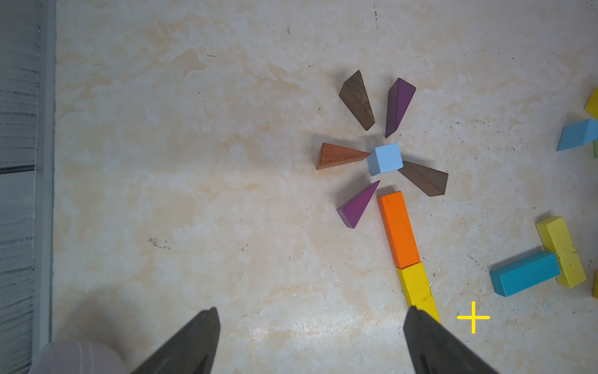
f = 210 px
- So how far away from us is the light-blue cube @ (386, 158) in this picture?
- Roughly 9.9 inches.
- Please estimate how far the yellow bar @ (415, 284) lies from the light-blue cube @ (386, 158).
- Roughly 6.0 inches.
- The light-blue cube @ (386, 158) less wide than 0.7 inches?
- No.
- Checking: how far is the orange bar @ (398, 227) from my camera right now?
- Roughly 10.4 inches.
